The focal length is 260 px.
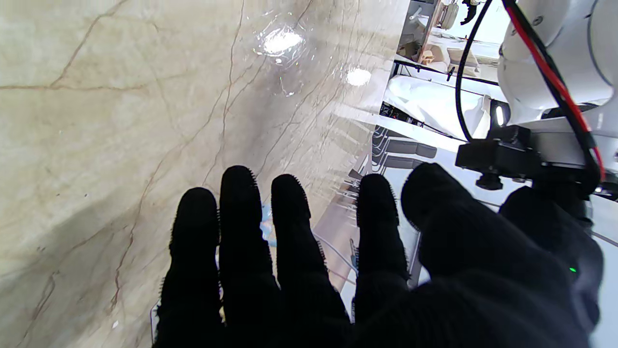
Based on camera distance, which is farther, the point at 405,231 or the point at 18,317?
the point at 405,231

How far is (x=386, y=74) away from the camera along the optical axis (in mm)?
869

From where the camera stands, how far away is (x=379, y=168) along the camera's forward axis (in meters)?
1.177

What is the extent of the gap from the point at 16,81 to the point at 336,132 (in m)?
0.505

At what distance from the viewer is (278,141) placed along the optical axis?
0.342 metres

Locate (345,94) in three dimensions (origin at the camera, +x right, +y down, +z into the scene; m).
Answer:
(0.074, -0.161, 0.531)

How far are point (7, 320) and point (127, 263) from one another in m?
0.064

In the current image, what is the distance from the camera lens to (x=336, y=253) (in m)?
0.737

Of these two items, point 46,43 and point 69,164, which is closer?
point 46,43

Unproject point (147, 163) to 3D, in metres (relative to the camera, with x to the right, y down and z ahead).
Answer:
(-0.109, -0.007, 0.177)

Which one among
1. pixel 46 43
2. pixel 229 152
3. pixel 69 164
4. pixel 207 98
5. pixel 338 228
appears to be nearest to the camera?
pixel 46 43

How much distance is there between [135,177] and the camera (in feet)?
0.566

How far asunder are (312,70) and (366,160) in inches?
34.02

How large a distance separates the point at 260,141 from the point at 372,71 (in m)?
0.497

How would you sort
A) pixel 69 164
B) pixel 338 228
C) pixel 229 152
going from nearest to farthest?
pixel 69 164, pixel 229 152, pixel 338 228

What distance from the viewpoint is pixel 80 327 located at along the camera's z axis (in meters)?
0.174

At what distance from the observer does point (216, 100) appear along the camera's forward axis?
8.45 inches

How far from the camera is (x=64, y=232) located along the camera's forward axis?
0.475 feet

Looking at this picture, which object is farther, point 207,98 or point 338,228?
point 338,228

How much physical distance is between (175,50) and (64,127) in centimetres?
7.6

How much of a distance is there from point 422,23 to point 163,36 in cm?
300.1

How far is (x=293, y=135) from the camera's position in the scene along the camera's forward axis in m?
0.377

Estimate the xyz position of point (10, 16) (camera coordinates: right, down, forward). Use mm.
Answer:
(-115, -61, 98)
